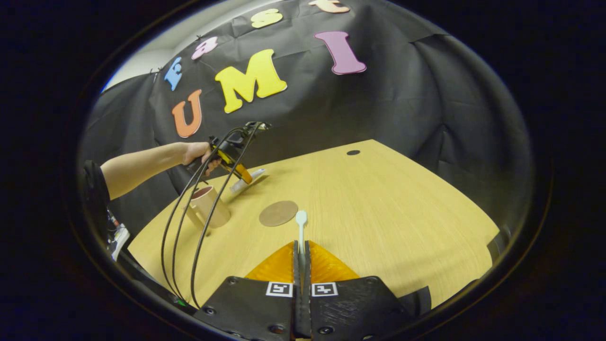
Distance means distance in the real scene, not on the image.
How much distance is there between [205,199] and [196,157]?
134mm

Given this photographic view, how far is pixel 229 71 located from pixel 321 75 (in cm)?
47.9

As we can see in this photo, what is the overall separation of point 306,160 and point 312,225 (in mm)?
393

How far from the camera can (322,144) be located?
66.0cm

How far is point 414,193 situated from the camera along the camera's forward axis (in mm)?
230

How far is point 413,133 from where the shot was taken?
54.7 cm

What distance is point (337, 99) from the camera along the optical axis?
551 mm

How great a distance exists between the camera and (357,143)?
0.646m

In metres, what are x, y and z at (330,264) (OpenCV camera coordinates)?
(0.020, 0.080, 0.098)

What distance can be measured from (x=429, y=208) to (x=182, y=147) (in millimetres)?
541

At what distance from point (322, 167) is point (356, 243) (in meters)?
0.330

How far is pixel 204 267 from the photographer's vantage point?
17.4cm

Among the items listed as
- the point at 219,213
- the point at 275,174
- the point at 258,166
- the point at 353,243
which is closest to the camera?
the point at 353,243

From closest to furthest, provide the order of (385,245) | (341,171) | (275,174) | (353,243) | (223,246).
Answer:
(385,245), (353,243), (223,246), (341,171), (275,174)

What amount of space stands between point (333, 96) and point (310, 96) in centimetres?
9.3

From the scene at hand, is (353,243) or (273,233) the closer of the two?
(353,243)

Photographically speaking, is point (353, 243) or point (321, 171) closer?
point (353, 243)

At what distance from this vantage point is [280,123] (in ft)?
2.059

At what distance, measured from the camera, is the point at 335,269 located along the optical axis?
0.091 metres

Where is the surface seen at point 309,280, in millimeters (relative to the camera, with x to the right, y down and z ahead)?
(3, 80, 78)

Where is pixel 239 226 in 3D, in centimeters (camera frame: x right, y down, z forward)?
(-14.0, 12.6, 28.7)

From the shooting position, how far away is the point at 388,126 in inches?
22.36

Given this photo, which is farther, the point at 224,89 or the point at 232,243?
the point at 224,89
